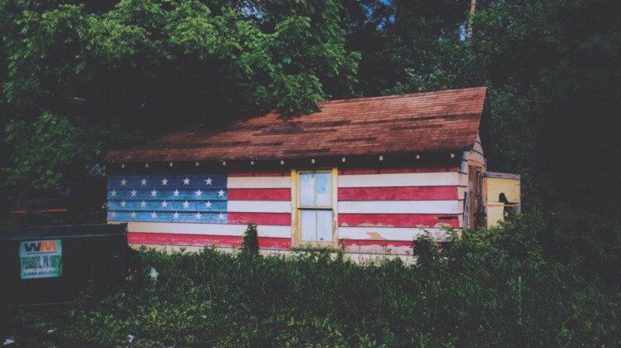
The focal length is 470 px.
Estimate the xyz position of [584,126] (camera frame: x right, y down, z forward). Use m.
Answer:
(8.21, -1.43, 14.09)

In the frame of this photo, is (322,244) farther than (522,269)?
Yes

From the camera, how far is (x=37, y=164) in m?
11.6

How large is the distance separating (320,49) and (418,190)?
25.6 ft

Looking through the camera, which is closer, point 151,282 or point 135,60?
point 151,282

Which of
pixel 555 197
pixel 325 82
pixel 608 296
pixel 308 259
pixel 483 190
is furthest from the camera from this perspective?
pixel 325 82

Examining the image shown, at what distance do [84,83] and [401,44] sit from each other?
15.6 meters

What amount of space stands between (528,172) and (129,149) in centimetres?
1208

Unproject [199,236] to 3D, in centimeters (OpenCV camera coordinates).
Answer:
(-260, 147, 1100)

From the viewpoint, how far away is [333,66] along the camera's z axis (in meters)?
15.7

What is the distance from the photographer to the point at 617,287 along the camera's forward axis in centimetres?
689

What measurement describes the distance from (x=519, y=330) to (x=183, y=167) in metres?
8.13

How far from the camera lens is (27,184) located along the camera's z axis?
11.5 m

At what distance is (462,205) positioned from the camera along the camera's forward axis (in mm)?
8867

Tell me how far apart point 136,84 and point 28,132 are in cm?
299

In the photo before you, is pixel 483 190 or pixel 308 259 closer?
pixel 308 259

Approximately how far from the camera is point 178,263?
29.5 ft

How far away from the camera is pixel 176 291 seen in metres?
7.43

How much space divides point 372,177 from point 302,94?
13.1ft

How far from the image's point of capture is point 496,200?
10.8 metres

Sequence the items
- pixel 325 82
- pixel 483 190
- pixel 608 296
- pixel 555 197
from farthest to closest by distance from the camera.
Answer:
pixel 325 82, pixel 555 197, pixel 483 190, pixel 608 296

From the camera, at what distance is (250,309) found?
6.58 metres

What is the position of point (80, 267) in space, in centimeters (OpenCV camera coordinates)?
(-330, 134, 671)
